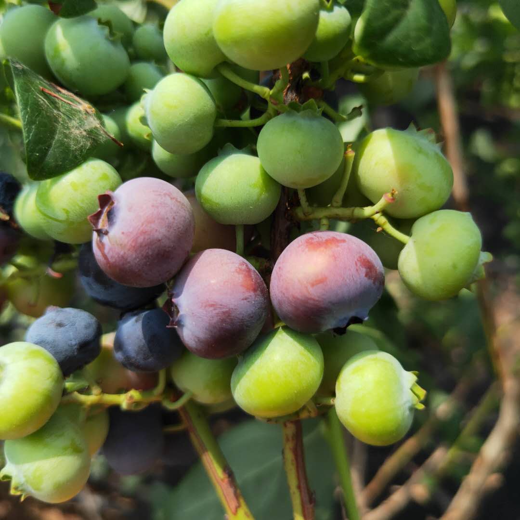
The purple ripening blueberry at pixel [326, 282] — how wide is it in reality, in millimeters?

15 millimeters

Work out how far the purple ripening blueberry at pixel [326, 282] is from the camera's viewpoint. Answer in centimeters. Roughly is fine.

11 centimeters

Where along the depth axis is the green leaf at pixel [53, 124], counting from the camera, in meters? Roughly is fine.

0.12 meters

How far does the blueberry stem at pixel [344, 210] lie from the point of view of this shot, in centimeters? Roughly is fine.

12 centimeters

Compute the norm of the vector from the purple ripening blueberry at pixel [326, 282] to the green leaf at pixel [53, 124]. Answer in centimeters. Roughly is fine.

4 centimeters

